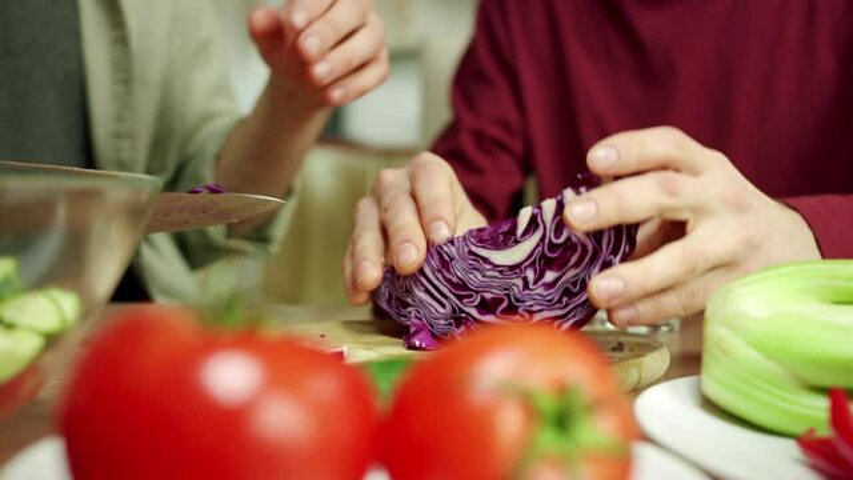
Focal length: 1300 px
Input: checking depth order, the green celery stalk at [781, 344] or the wooden cutting board at [389, 344] nearer the camera?
1. the wooden cutting board 2. the green celery stalk
Output: 2
Input: how far is the green celery stalk at [781, 344] from the wooden cutting board at [389, 344] in real life
1. 429 mm 2. 57 mm 3. 219 mm 4. 112 mm
Output: 3
Input: 1400 mm: is the spot at pixel [800, 44] farther than that from the camera?
1. No 2. Yes
Output: 1
Input: Which one is more in the foreground, the spot at pixel [675, 102] or the red cabbage half at [504, 276]?
1. the spot at pixel [675, 102] 2. the red cabbage half at [504, 276]
Output: 2
Input: Range to the spot at pixel [491, 386]?
1. 211 mm 2. 397 mm
Output: 2
Input: Can you tell how far the spot at pixel [507, 292] is from the camera?
1. 675 mm 2. 435 mm
Output: 1
